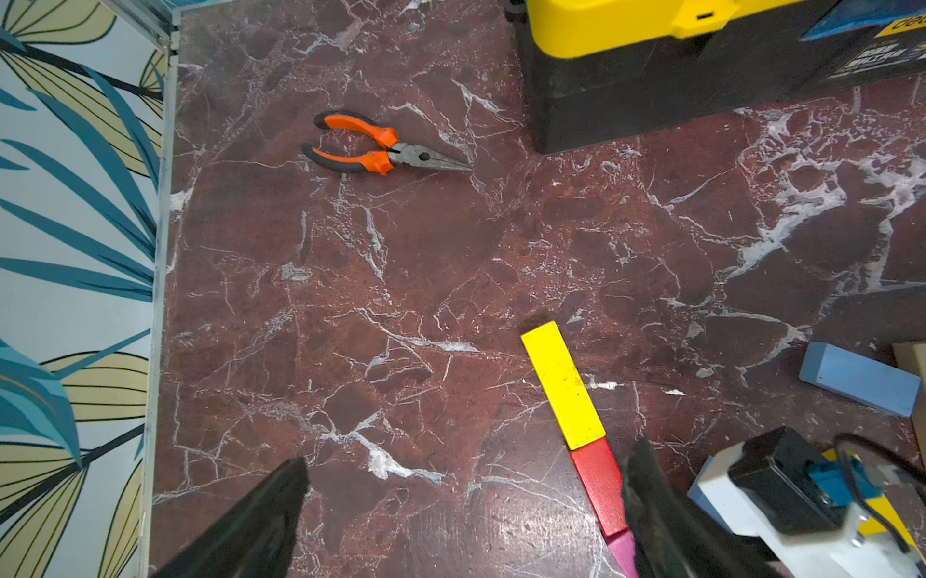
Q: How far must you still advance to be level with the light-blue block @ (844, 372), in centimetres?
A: 12.0 cm forward.
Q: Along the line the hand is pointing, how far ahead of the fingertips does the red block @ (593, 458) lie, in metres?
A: Roughly 0.103 m.
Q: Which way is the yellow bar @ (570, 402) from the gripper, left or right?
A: Looks like right.
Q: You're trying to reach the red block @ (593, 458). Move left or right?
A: Easy: right.
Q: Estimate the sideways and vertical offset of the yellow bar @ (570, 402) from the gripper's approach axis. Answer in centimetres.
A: Aligning the claw with the yellow bar @ (570, 402) in the gripper frame takes 8.4 cm to the right and 10.2 cm down.
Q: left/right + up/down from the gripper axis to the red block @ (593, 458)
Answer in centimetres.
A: The in-plane displacement from the gripper axis to the red block @ (593, 458) amounts to 9.9 cm to the right and 13.2 cm down.
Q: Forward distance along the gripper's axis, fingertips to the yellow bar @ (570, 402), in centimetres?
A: The yellow bar @ (570, 402) is 12.6 cm ahead.
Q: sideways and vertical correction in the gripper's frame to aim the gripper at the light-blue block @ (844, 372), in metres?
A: Go 0.275 m to the right and 0.068 m down.
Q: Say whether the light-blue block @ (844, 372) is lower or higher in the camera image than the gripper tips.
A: The light-blue block @ (844, 372) is higher in the camera image.
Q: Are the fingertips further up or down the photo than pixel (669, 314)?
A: The fingertips are further down in the photo.
